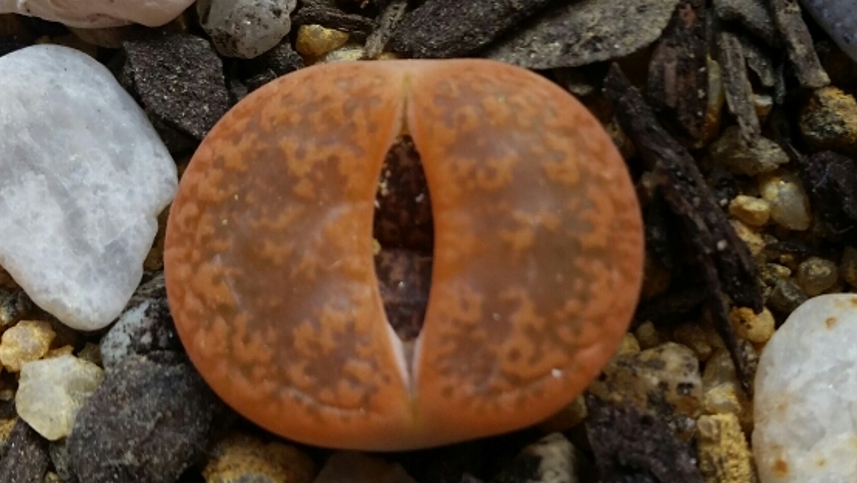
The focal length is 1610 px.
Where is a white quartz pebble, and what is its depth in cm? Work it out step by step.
Pixel: (61, 178)
Edge pixels: (14, 54), (110, 321)
Apparent size = √((110 - 14)² + (321 - 54)²) = 284 px
Physical size ≈ 1.5 cm
Depth = focal length × physical size / apparent size = 1610 × 1.5 / 284 = 8.5 cm
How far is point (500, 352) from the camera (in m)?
0.080
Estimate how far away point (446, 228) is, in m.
0.080
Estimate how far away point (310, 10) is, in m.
0.090
